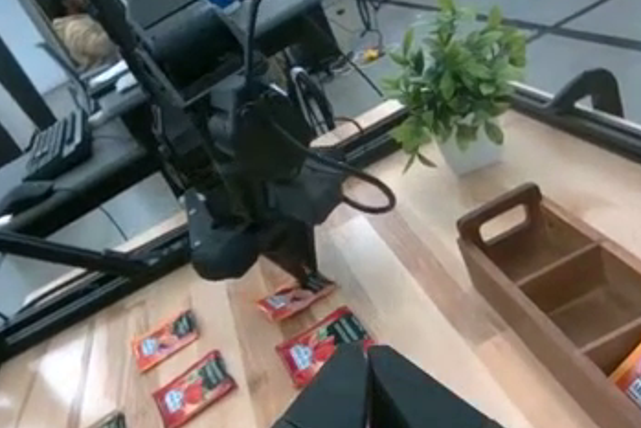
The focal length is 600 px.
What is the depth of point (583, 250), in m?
0.404
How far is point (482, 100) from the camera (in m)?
0.574
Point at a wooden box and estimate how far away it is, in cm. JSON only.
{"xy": [581, 298], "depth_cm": 42.1}
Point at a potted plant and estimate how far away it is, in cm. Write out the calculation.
Pixel: (461, 65)
Edge pixels: (401, 72), (507, 100)
Size in pixels = sqrt((507 - 401)^2 + (100 - 72)^2) = 110 px
Actual size: about 11.1 cm
Distance from the camera = focal length * actual size / size in pixels = 600 * 11.1 / 110 = 60.5 cm
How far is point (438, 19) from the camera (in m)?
0.587
